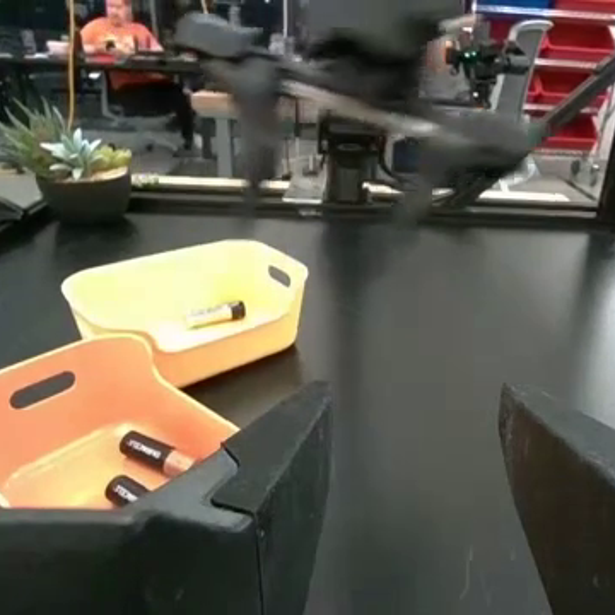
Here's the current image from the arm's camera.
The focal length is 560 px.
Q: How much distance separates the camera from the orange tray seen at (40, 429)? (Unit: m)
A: approx. 0.295 meters
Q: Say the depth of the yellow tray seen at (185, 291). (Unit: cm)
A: approx. 44.7 centimeters
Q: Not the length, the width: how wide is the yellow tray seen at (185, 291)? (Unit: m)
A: approx. 0.147 meters
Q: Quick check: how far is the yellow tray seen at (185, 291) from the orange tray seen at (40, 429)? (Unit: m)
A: approx. 0.175 meters
